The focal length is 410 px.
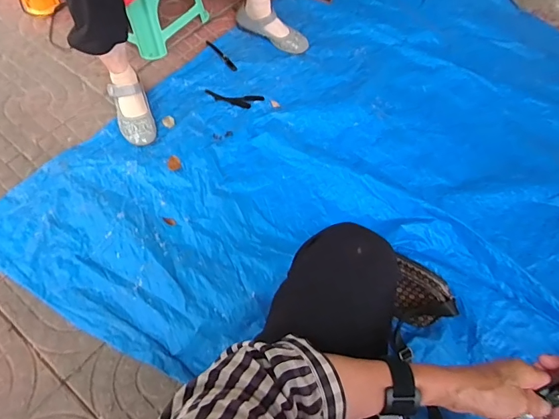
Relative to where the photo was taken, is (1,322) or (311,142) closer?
(1,322)

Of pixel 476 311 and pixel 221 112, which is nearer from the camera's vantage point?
pixel 476 311

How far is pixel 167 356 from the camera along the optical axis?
80.9 cm

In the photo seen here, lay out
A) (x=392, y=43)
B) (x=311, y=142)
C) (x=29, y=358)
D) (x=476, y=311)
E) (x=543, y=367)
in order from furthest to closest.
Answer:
(x=392, y=43) → (x=311, y=142) → (x=476, y=311) → (x=29, y=358) → (x=543, y=367)

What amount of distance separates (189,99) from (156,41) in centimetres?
18.9

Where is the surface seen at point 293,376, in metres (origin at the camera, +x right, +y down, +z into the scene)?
(0.012, 0.151, 0.377)

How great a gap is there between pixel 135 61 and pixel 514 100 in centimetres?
107.1

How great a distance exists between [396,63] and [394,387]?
3.424 ft

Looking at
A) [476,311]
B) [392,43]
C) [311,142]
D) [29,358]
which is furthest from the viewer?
[392,43]

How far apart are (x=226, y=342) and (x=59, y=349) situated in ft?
1.05

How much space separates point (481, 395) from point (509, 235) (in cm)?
69.5

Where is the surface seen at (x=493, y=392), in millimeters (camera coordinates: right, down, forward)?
(202, 173, 398)

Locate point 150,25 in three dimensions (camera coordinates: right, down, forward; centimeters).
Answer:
(-33.8, -48.2, 106.6)

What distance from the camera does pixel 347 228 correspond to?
0.52 m

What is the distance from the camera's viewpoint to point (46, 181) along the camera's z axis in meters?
0.94

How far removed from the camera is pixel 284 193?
1.02m

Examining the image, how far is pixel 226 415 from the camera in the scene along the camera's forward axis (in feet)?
0.97

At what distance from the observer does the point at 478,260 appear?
954 millimetres

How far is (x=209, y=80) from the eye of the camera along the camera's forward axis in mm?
1114

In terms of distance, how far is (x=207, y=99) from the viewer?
1091mm

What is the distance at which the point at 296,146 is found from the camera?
104.6 cm

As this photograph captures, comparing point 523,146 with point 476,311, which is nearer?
point 476,311

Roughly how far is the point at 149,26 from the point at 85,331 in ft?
2.52
